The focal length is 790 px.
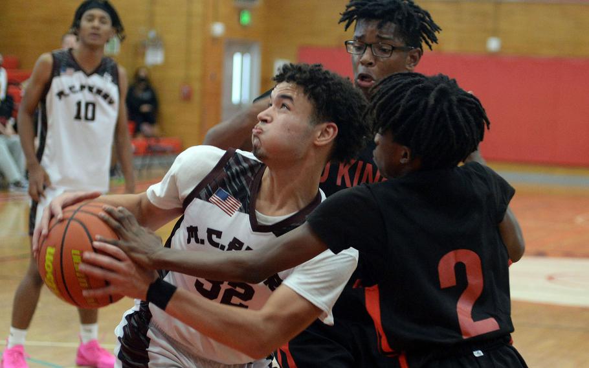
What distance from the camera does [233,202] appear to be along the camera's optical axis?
8.43ft

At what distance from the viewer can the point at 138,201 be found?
8.66ft

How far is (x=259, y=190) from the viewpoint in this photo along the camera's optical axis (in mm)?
2629

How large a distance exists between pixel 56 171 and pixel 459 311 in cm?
322

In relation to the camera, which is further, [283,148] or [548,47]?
[548,47]

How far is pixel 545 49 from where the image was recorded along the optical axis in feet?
52.9

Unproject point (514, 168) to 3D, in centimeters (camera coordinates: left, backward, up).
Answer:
(-459, -1642, 32)

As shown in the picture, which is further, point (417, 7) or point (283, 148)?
point (417, 7)

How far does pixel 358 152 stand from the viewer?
277 centimetres

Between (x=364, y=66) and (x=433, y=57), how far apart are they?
1358 cm

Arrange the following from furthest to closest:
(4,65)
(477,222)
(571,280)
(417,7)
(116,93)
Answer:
(4,65), (571,280), (116,93), (417,7), (477,222)

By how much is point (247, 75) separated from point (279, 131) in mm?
15774

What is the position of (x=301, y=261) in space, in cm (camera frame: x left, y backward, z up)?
(-2, -221, -22)

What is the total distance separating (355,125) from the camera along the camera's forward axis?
266 centimetres

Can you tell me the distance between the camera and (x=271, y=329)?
2162 millimetres

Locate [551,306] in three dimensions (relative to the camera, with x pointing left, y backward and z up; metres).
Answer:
(-2.13, -6.52, -1.01)

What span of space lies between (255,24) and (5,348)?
45.7 ft

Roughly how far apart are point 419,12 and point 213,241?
5.39ft

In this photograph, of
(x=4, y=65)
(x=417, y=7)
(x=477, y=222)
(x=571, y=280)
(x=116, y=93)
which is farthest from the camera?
(x=4, y=65)

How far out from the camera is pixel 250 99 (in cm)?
1814

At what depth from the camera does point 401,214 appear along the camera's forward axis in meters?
2.18

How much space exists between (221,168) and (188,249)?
29cm
